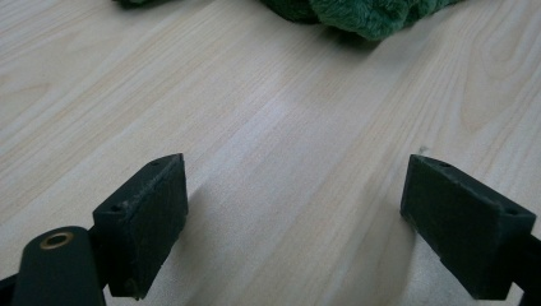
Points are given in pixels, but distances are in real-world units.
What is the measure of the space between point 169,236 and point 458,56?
158mm

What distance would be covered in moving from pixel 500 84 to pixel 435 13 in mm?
56

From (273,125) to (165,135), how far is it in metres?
0.047

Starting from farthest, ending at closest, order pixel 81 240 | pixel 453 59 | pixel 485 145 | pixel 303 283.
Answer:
pixel 453 59 → pixel 485 145 → pixel 303 283 → pixel 81 240

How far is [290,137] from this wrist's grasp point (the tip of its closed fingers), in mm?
15

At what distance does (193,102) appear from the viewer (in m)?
0.128

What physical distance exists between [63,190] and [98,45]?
81mm

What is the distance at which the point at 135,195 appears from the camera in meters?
0.065

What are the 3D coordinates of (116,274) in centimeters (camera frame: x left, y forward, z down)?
(3.4, 6.1, 2.7)

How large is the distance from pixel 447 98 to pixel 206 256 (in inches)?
4.96

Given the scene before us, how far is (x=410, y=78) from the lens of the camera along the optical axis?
0.441 ft

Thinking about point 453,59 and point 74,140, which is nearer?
point 74,140

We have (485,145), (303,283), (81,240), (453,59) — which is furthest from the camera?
(453,59)

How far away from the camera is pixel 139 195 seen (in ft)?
0.215

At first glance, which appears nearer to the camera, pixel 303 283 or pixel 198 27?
pixel 303 283

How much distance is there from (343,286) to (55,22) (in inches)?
7.74

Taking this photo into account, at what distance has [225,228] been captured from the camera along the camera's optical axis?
0.331ft

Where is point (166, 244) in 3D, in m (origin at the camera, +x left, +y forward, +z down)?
(0.029, 0.076, 0.025)

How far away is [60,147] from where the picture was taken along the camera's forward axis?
0.117 meters

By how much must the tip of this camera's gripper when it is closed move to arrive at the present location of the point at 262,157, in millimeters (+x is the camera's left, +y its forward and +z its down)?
(13, 1, -6)

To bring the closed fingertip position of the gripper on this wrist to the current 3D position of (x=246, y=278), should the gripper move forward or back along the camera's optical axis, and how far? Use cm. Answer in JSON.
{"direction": "back", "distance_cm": 2.0}

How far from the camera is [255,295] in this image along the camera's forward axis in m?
0.091

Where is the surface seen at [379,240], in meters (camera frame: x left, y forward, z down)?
(-0.039, 0.099, 0.031)

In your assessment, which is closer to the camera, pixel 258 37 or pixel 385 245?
pixel 385 245

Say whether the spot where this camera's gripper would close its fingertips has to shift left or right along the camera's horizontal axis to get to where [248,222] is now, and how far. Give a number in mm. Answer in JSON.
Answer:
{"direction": "left", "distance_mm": 18}

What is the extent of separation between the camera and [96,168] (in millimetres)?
112

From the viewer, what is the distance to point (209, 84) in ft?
0.434
